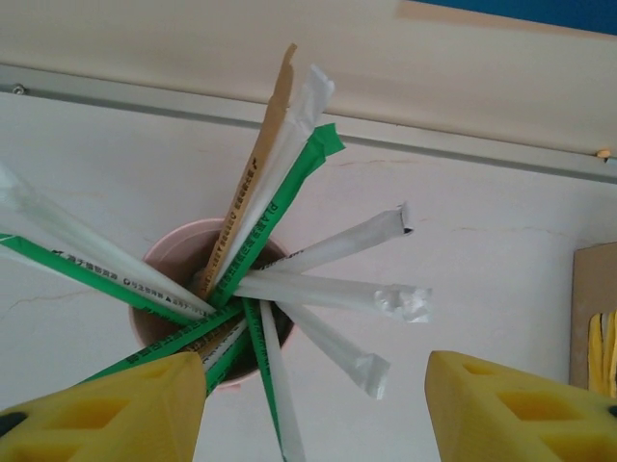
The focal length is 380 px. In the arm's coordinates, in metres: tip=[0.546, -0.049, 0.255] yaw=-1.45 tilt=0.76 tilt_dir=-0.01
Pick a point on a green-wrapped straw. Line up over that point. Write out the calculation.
Green-wrapped straw: at (324, 143)
Going straight down, the gripper lands at: (281, 356)
Offset right in the picture: about 0.008 m
Offset up in the picture: about 0.081 m
Picture right, in the arm's axes = (cos(yaw), sin(yaw)) = (cos(-1.45), sin(-1.45)) = (0.121, -0.993)
Picture up, in the arm's axes = (-sin(yaw), cos(yaw)) = (0.993, 0.121)
Move = offset right * picture right + offset up * picture up = 0.008 * (0.121, -0.993) + 0.081 * (0.993, 0.121) = (0.081, 0.002) m
New position = tip + move = (0.546, -0.049) + (0.081, 0.002) = (0.627, -0.047) m
Length of the move = sqrt(0.081^2 + 0.002^2) = 0.081 m
Lined up before the move (within 0.02 m)? 0.081 >= 0.02, so no
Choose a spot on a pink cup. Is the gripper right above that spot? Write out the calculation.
Pink cup: at (180, 252)
Going straight down, the gripper lands at: (281, 356)
Offset right in the picture: about -0.068 m
Offset up in the picture: about 0.065 m
Picture right, in the arm's axes = (cos(yaw), sin(yaw)) = (cos(-1.45), sin(-1.45)) = (0.121, -0.993)
Picture up, in the arm's axes = (-sin(yaw), cos(yaw)) = (0.993, 0.121)
Move = offset right * picture right + offset up * picture up = -0.068 * (0.121, -0.993) + 0.065 * (0.993, 0.121) = (0.056, 0.075) m
New position = tip + move = (0.546, -0.049) + (0.056, 0.075) = (0.602, 0.026) m
Length of the move = sqrt(0.056^2 + 0.075^2) = 0.094 m
Lined up (within 0.02 m)? 0.094 >= 0.02, so no
